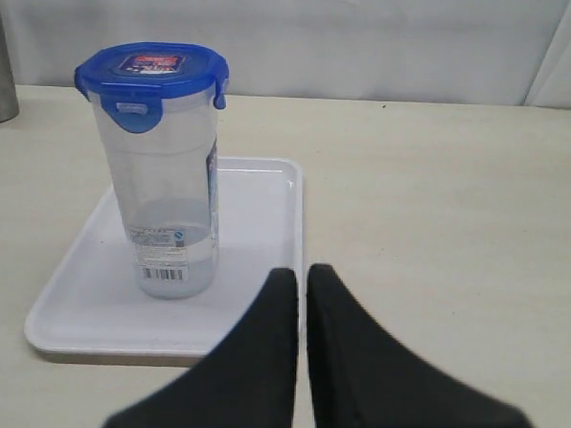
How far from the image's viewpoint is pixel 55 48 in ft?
2.210

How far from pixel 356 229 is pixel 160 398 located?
38.6 cm

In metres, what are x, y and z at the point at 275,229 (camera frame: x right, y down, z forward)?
(-0.009, 0.014, 0.434)

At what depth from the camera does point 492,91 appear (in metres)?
0.679

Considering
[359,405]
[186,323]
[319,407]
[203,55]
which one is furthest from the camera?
[186,323]

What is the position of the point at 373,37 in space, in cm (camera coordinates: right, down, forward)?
(12.1, -24.3, 64.3)

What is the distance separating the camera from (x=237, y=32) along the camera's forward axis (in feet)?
2.123

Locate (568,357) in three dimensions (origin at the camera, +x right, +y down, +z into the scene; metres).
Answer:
(0.194, 0.098, 0.332)

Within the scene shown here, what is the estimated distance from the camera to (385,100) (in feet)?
2.275

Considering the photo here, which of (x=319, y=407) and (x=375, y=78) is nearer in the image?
(x=319, y=407)

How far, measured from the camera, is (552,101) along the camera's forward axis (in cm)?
68.3

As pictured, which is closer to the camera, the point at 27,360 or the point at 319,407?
the point at 319,407

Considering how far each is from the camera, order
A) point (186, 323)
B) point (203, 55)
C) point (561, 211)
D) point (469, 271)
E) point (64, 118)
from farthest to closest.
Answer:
point (64, 118), point (561, 211), point (469, 271), point (186, 323), point (203, 55)

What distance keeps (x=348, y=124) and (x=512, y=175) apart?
207mm

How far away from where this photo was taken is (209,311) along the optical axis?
352 mm

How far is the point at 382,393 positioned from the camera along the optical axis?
63 mm

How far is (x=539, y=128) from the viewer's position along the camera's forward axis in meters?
0.631

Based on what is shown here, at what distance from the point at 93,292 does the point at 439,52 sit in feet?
1.771

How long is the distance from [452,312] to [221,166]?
0.280m

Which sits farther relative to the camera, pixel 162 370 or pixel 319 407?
pixel 162 370

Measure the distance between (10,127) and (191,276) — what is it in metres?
0.391

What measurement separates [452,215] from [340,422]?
1.412 ft

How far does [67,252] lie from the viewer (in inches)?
15.28
